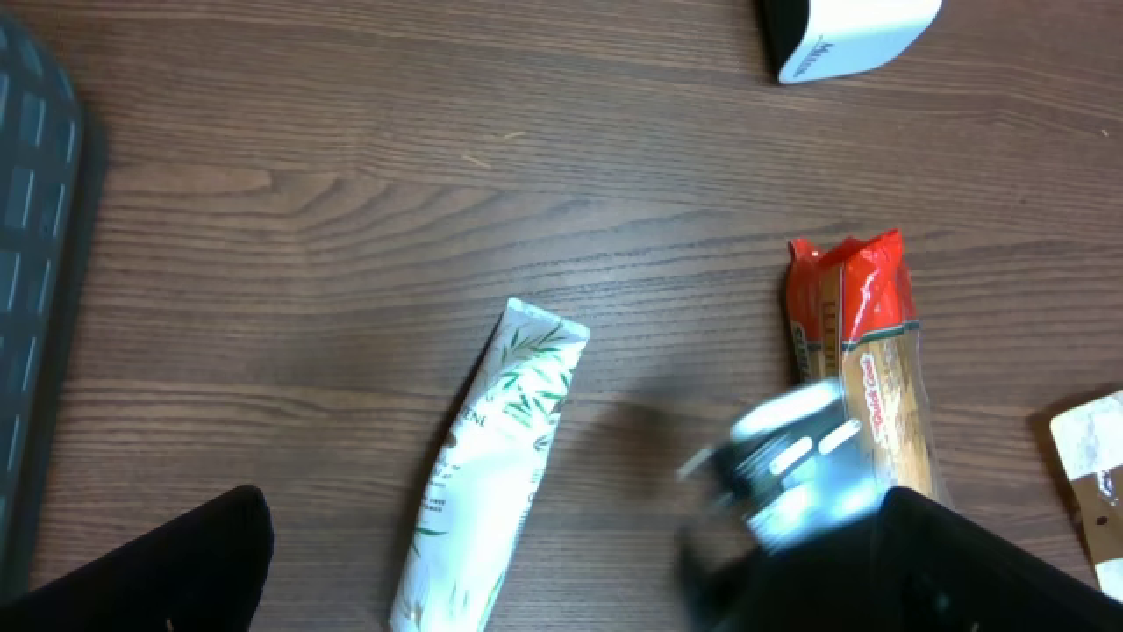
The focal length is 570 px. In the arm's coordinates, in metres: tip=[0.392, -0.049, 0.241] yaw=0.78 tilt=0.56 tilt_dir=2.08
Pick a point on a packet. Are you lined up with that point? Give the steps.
Packet: at (488, 467)
Going straight down, the gripper lands at: (497, 413)
Gap right in the picture ≈ -0.004 m
Gap up in the picture ≈ -0.027 m
Picture right, in the arm's axes = (cos(yaw), sin(yaw)) = (cos(0.78), sin(0.78)) = (0.711, 0.703)
Picture up, in the arm's axes = (-sin(yaw), cos(yaw)) = (-0.703, 0.711)
Move = gap right * picture right + gap up * picture up = -0.004 * (0.711, 0.703) + (-0.027) * (-0.703, 0.711) = (0.016, -0.022) m
New position = tip + move = (0.392, -0.049) + (0.016, -0.022) = (0.408, -0.071) m
Length of the move = sqrt(0.016^2 + (-0.022)^2) = 0.027 m
Lined up (within 0.02 m)? 0.027 >= 0.02, so no
